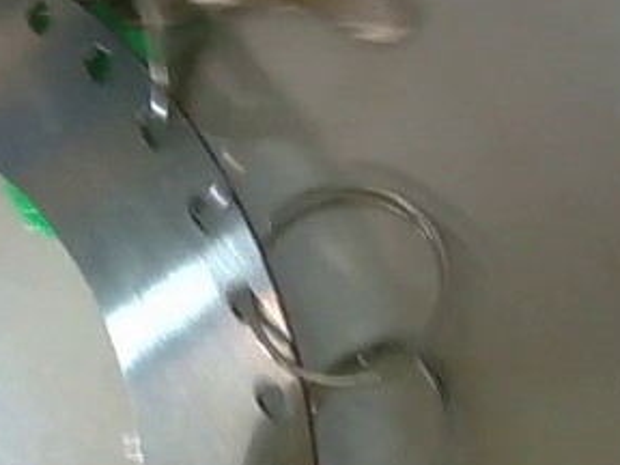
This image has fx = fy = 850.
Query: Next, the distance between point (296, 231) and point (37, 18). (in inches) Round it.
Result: 2 inches
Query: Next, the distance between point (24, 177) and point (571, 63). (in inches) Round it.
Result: 3 inches
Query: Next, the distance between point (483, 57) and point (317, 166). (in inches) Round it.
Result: 1 inch
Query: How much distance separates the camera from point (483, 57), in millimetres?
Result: 89 millimetres
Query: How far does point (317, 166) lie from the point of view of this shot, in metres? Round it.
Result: 0.10 metres
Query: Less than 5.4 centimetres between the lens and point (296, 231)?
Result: No
